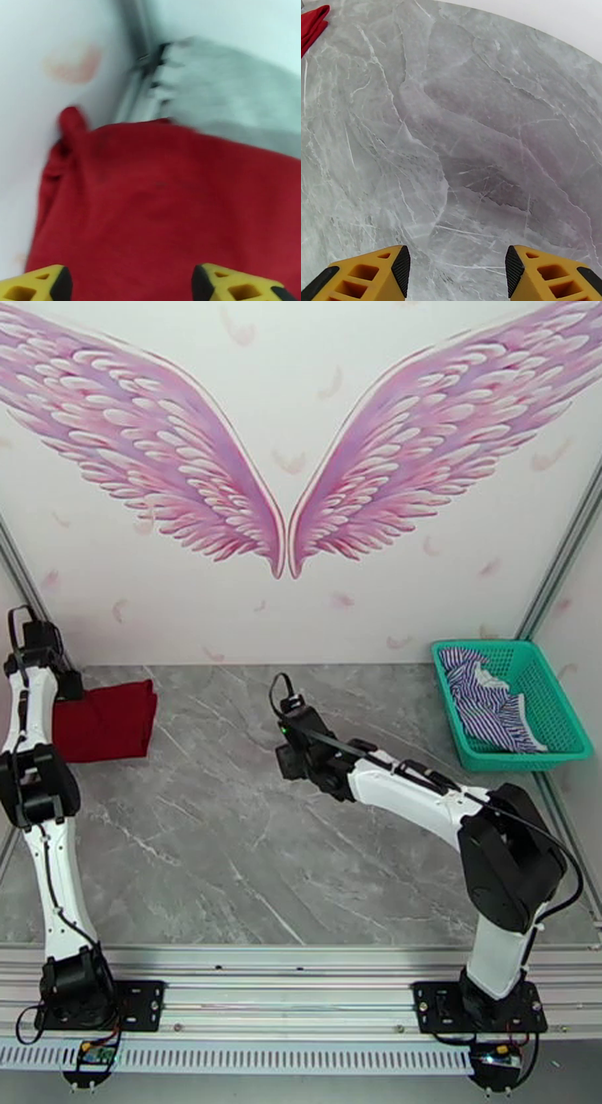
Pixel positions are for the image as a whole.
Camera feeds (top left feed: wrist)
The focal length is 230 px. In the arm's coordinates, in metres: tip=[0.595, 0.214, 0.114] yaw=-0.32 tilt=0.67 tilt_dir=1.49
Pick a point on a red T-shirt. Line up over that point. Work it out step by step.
Red T-shirt: at (193, 210)
Spot straight below the gripper: (154, 244)
Gap right in the picture: about 0.029 m
Gap up in the picture: about 0.025 m
Picture right, in the arm's axes = (cos(yaw), sin(yaw)) = (cos(-0.32), sin(-0.32)) = (0.949, -0.315)
Picture up, in the arm's axes = (-sin(yaw), cos(yaw)) = (0.315, 0.949)
Move = gap right * picture right + gap up * picture up = 0.029 * (0.949, -0.315) + 0.025 * (0.315, 0.949) = (0.035, 0.015) m
New position = tip + move = (0.595, 0.214) + (0.035, 0.015) = (0.630, 0.229) m
Length of the move = sqrt(0.035^2 + 0.015^2) = 0.038 m
Lined up to begin with (within 0.02 m)? 0.038 >= 0.02, so no
